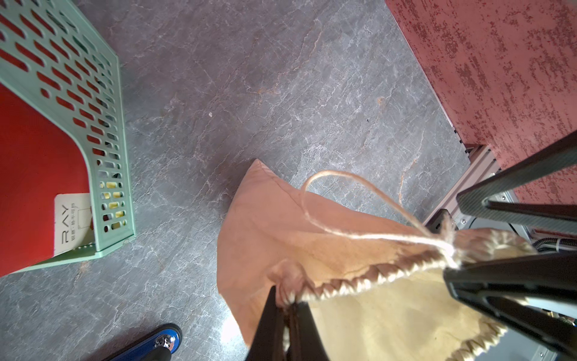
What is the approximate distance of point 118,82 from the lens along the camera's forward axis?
0.982ft

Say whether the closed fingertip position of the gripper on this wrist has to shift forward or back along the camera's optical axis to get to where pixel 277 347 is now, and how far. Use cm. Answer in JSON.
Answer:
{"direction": "back", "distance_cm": 3.3}

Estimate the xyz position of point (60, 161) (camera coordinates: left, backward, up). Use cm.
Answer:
(23.3, -20.9, 1.7)

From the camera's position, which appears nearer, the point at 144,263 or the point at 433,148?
the point at 144,263

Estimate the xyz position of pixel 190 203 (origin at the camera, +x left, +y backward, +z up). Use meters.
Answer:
(0.154, -0.327, -0.036)

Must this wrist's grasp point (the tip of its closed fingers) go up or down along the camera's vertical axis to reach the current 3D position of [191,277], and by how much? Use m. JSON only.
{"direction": "down", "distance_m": 0.096}

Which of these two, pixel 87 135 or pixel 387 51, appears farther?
pixel 387 51

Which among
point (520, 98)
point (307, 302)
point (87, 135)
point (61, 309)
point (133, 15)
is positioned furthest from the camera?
point (520, 98)

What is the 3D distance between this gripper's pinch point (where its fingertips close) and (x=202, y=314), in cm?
30.9

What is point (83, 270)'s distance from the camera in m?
0.29

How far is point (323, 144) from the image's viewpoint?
1.303 ft

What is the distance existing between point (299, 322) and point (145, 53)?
0.40m

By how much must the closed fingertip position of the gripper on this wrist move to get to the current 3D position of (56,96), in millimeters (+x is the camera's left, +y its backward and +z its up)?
(209, -89, 122)

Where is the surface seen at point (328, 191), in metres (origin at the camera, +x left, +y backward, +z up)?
(-0.081, -0.397, -0.023)

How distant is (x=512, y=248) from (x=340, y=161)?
1.008 ft

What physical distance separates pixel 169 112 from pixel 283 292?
0.34 m

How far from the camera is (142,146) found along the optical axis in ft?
1.02

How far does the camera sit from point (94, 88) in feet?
0.81

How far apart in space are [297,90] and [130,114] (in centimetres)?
27.7

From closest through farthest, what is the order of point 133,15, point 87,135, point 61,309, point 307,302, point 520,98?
point 307,302 → point 87,135 → point 61,309 → point 133,15 → point 520,98

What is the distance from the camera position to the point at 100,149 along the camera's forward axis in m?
0.24

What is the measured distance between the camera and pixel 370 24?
17.17 inches

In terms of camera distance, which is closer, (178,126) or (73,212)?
(73,212)

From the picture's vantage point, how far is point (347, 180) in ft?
1.35

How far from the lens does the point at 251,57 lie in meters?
0.36

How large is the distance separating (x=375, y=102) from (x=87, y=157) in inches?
18.83

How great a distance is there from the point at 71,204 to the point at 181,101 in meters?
0.19
